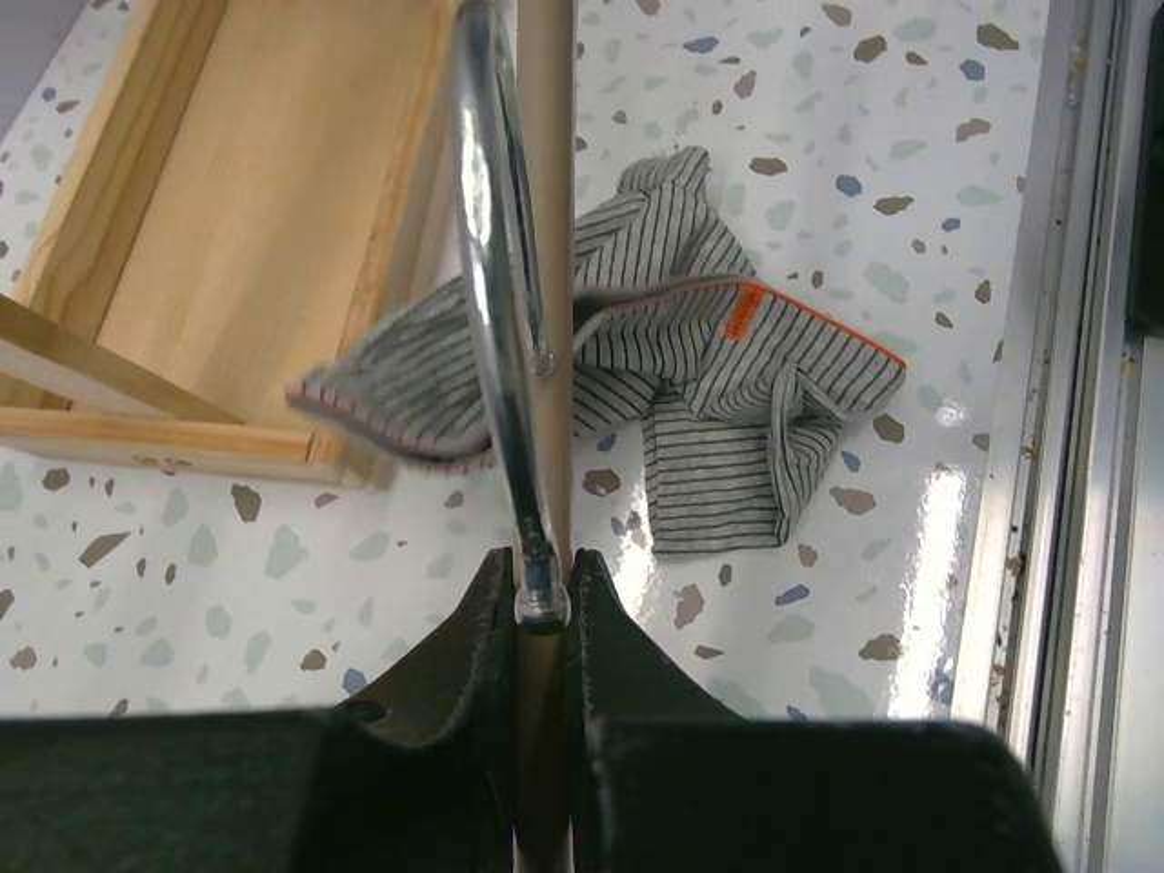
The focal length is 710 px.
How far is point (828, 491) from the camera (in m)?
0.33
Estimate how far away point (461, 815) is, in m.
0.07
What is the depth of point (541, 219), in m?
0.12
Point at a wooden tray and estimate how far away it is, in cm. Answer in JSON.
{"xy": [251, 199], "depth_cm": 46.1}
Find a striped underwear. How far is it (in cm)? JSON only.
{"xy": [741, 381], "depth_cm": 34.4}
